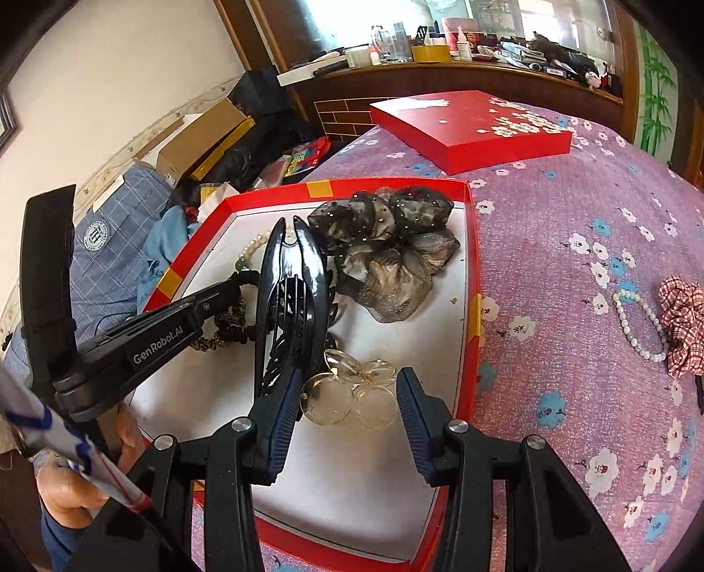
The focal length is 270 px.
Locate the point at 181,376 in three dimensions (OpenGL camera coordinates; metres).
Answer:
(-0.132, -0.057, -0.179)

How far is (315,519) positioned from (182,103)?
159.8 cm

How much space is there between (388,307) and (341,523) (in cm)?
12.2

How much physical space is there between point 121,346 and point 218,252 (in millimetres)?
203

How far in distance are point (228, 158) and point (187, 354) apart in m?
0.833

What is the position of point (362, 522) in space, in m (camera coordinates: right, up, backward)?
(0.008, -0.111, -0.104)

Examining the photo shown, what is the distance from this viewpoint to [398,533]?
0.096 metres

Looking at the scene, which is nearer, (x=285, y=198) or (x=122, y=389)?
(x=122, y=389)

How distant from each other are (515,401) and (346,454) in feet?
0.317

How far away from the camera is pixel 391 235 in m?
0.148

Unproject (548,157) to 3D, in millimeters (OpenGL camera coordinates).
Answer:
(265, 193, -243)

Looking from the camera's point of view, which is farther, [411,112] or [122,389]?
[411,112]

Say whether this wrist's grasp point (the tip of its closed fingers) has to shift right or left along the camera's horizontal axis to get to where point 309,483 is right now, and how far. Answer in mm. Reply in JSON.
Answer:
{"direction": "left", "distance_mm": 21}

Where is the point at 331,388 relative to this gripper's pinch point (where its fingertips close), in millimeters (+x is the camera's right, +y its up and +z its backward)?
(-9, -6, -3)

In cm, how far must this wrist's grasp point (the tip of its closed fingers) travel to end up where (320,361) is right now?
1.7

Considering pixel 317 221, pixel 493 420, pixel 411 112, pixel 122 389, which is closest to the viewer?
pixel 122 389

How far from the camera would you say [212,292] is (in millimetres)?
162

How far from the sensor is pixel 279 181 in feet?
2.916

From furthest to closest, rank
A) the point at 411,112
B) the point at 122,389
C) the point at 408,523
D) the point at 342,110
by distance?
1. the point at 342,110
2. the point at 411,112
3. the point at 408,523
4. the point at 122,389

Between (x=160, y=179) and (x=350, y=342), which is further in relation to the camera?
(x=160, y=179)

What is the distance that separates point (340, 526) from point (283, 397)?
0.084 meters

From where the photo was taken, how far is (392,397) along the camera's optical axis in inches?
5.11

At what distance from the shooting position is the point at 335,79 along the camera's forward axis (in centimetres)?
70.0

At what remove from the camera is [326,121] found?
0.919 m

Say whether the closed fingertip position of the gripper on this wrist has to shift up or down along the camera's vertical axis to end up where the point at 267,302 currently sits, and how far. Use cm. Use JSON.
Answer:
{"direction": "up", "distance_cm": 3.7}

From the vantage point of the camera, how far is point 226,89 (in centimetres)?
101.6

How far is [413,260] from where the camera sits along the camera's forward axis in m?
0.145
